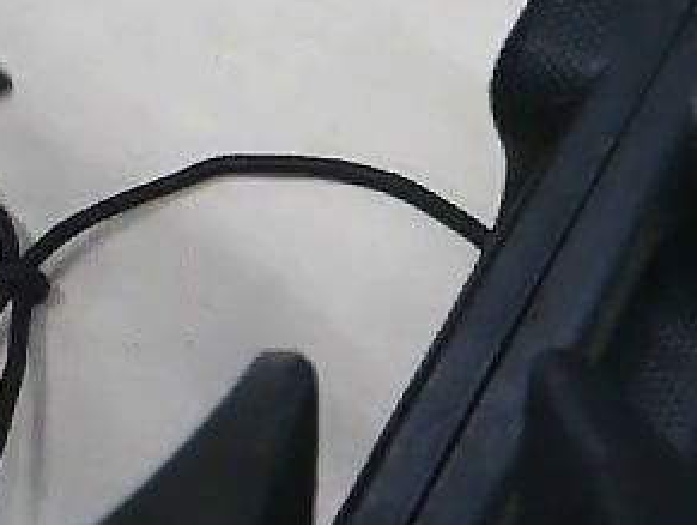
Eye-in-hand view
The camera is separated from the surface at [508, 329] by 0.17 m.
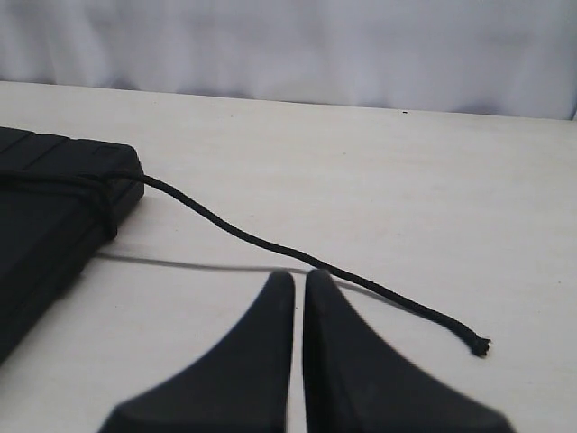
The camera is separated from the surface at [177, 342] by 0.32 m.
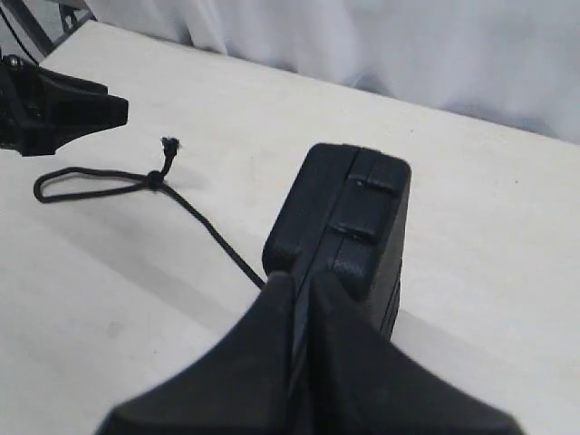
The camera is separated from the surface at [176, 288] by 0.45 m.
